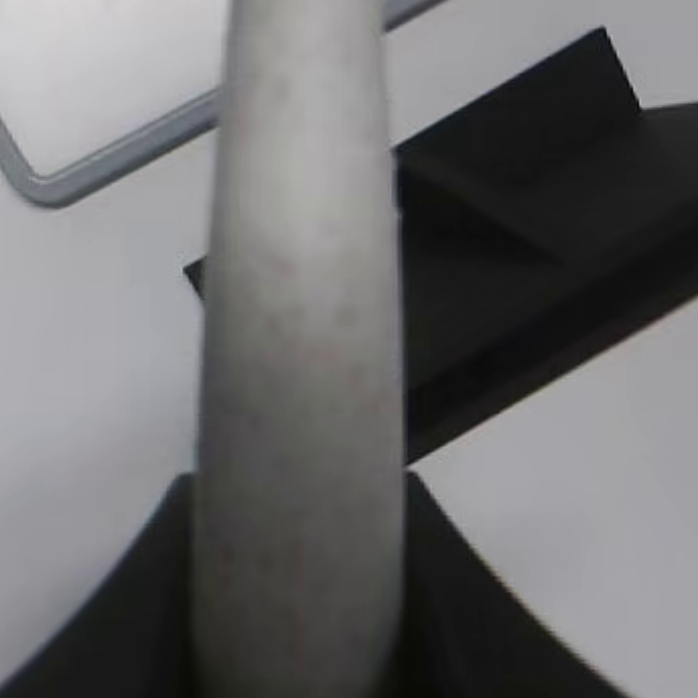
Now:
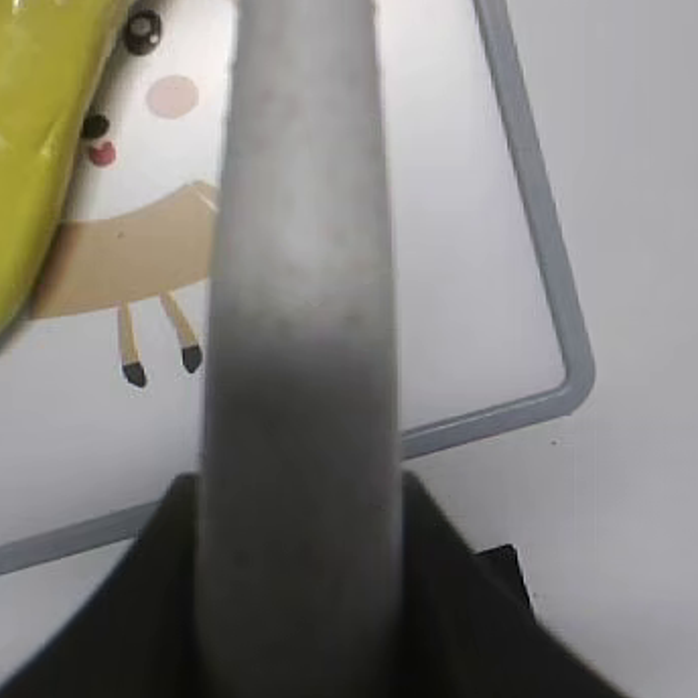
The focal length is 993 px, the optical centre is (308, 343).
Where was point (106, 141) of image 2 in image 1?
out of view
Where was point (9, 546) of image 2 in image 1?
[196, 121]
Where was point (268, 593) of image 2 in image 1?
moved
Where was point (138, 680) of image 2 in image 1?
on the gripper
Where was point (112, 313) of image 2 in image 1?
out of view
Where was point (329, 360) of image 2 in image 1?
moved
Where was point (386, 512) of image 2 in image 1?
on the gripper
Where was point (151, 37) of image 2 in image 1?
out of view
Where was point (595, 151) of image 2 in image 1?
out of view
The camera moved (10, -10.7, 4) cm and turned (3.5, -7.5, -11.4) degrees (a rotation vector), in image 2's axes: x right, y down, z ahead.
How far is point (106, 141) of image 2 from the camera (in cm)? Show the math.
Same point in image 1: out of view, so can't triangulate
Estimated depth ~ 25.5 cm
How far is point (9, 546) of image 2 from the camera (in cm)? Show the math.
Same point in image 1: (196, 121)
Lens distortion: small
With the camera's turn undone = (196, 121) rotated by (-3.5, 7.5, 11.4) degrees = (366, 180)
Disparity in y = 180 - 546 = -366 px
Pixels from centre = 180 - 343 = -163 px
Depth = (focal length * move down - pixels from centre * move ahead) / disparity = (993 * (-10.7) - (-163) * 4) / (-366) = (-10625.1 - (-652)) / (-366) = -9973.1 / (-366) = 27.2 cm
